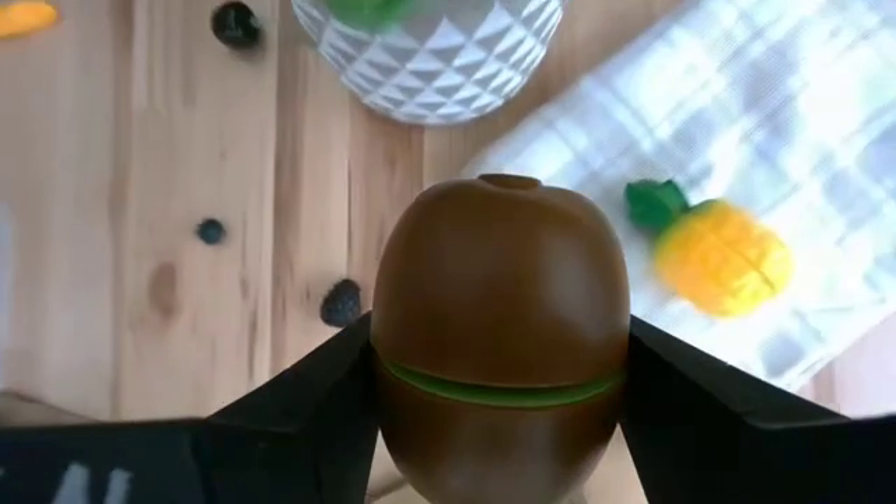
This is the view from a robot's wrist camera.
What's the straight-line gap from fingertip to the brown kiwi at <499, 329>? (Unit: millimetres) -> 34
